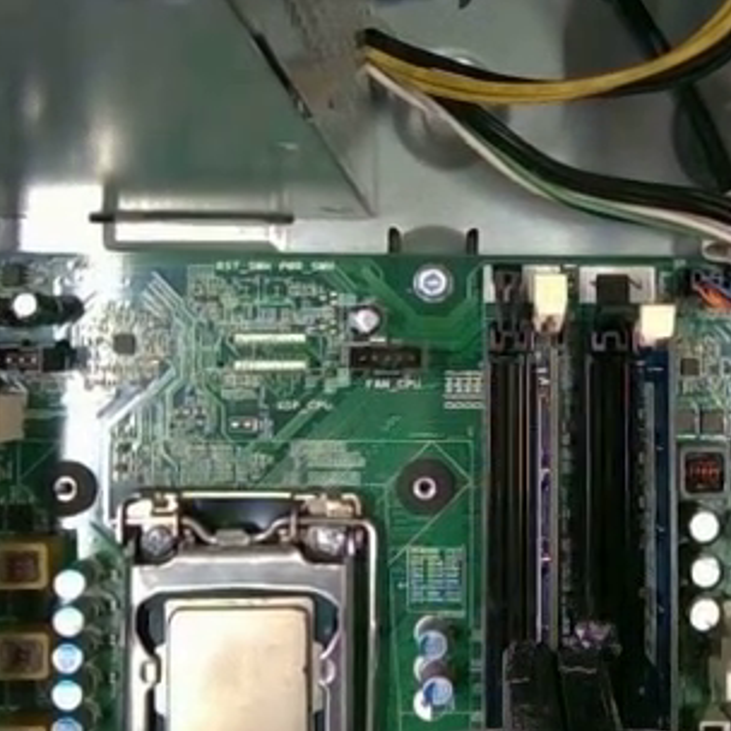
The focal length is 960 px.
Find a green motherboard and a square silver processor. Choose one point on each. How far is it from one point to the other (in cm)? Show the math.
Green motherboard: pixel (107, 537), depth ≈ 19.8 cm
Square silver processor: pixel (241, 657), depth ≈ 19.3 cm
Offset in the image plane ≈ 3.7 cm
Depth offset = 19.8 − 19.3 = 0.5 cm
Distance = √(offset in the image plane² + depth offset²) = √(3.7² + 0.5²) = 3.7 cm
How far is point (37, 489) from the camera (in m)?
0.20
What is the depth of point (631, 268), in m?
0.20
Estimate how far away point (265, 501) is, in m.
0.20
